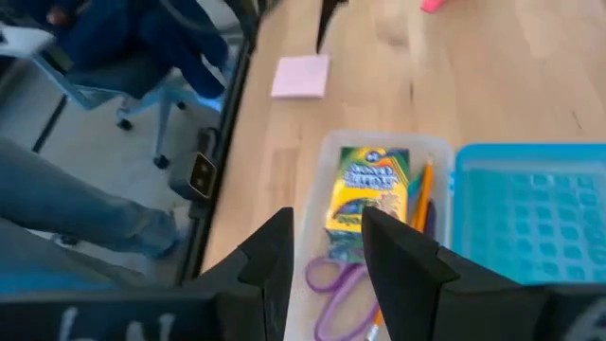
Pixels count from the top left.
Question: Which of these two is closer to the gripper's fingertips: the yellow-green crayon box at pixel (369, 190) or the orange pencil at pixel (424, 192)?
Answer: The yellow-green crayon box

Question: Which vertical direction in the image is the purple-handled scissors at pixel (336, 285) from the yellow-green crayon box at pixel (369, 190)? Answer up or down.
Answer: Down

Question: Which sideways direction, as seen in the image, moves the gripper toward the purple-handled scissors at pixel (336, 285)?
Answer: Right

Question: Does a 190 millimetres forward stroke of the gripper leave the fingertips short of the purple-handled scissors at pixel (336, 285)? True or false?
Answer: False

